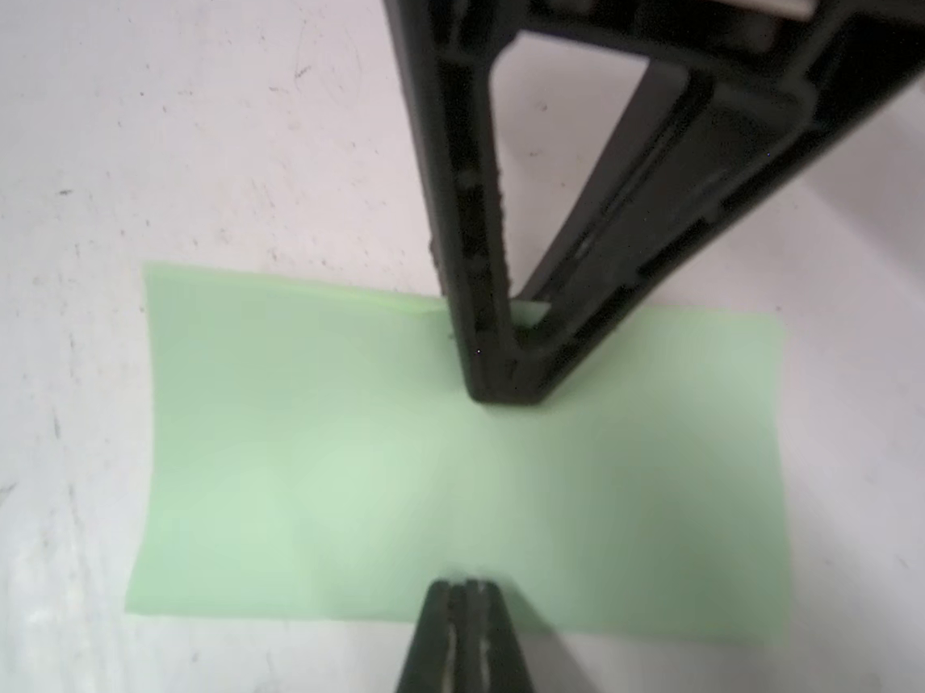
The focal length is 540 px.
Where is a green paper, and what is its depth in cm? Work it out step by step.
Position in the image: (342, 484)
Opposite edges: (155, 439), (778, 474)
Apparent size = sqrt((778 - 155)^2 + (474 - 439)^2) = 624 px
Physical size ≈ 12.2 cm
Distance = focal length * physical size / apparent size = 540 * 12.2 / 624 = 10.6 cm
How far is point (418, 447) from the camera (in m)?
0.106
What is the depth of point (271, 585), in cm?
9.3
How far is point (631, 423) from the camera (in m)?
0.112
